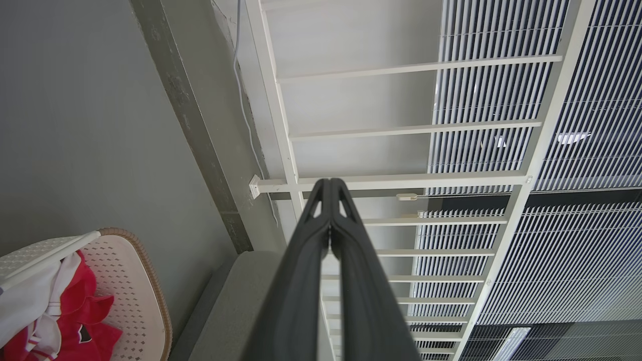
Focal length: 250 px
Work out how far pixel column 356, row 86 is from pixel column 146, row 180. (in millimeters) About 754 mm
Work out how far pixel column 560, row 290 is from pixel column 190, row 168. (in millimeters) About 1797 mm
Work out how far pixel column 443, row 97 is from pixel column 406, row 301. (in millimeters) About 993 mm
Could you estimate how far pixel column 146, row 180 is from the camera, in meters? About 0.557 m
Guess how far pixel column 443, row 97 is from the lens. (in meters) About 0.770 m
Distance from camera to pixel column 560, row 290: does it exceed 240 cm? No
